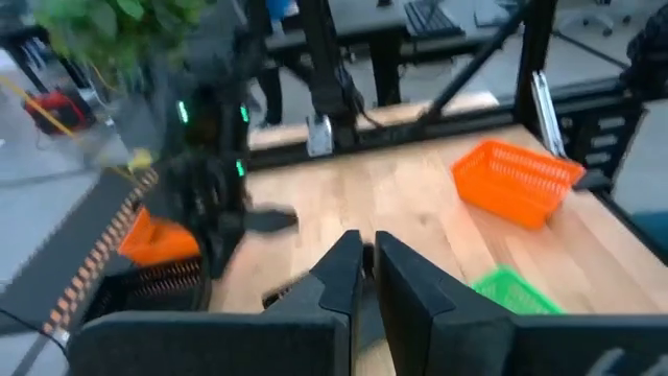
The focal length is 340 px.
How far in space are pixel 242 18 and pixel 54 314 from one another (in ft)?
6.378

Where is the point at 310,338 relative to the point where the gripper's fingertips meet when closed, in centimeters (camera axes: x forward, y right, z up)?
(-7.4, -1.3, 0.3)

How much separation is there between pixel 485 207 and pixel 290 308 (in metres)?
0.524

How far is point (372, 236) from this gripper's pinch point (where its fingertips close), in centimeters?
42.5

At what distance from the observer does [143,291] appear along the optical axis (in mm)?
507

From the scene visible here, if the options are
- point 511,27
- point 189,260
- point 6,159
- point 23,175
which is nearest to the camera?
point 189,260

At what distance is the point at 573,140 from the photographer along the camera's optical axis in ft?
2.362

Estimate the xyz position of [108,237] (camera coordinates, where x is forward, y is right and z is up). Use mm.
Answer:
(2011, -1374, -278)

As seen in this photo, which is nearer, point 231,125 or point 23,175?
point 231,125

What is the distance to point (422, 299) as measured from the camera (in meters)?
0.064

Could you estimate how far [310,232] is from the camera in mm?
560

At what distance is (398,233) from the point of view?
52.5 cm

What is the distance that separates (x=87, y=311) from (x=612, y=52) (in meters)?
3.771

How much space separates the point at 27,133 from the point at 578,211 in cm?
490.4

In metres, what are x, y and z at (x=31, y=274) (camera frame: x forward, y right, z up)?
(1.869, -1.704, -0.463)

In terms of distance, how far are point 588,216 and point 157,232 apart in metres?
0.692

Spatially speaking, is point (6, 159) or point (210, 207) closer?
point (210, 207)

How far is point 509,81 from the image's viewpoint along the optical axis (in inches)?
95.62

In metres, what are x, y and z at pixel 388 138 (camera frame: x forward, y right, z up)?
(0.708, 0.109, 0.111)

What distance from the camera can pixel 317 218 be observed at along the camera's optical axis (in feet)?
1.911

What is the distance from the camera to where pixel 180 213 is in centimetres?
30.9

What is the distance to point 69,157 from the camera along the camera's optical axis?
3.025m

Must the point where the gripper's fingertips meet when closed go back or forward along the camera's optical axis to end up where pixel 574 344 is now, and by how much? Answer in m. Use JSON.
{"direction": "back", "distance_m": 0.074}

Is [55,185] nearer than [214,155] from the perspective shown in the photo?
No

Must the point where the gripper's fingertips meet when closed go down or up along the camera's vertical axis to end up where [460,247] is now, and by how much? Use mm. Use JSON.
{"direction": "down", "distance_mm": 61}

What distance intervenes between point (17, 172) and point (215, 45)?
3.735 meters

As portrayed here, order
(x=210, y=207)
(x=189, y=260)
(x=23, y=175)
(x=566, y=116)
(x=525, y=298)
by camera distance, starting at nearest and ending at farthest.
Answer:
1. (x=210, y=207)
2. (x=525, y=298)
3. (x=189, y=260)
4. (x=566, y=116)
5. (x=23, y=175)
